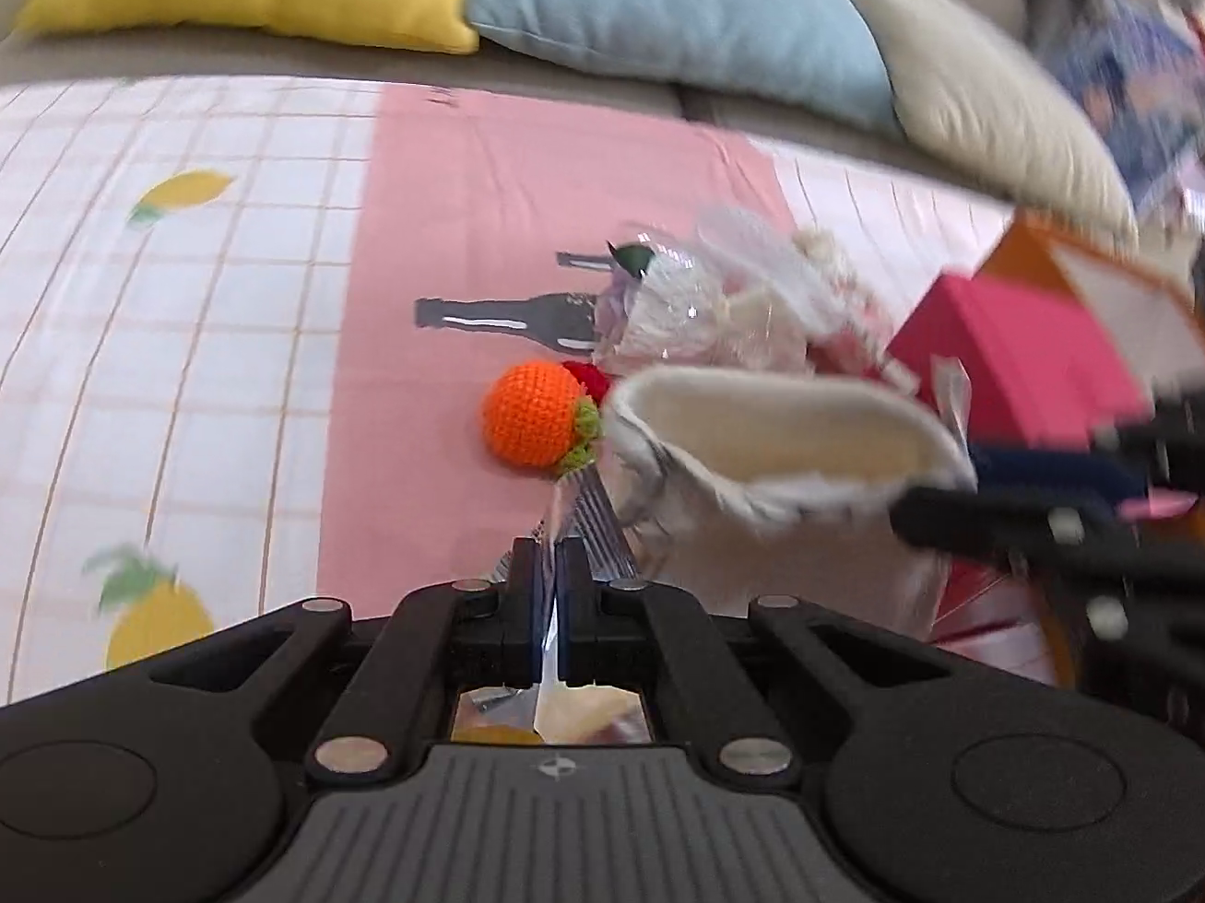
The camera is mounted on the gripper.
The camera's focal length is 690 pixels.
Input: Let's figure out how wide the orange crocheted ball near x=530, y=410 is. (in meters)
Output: 0.038 m.
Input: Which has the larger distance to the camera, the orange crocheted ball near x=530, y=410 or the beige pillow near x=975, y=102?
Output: The beige pillow.
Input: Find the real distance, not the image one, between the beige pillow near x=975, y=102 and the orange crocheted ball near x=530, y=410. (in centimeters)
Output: 60.7 cm.
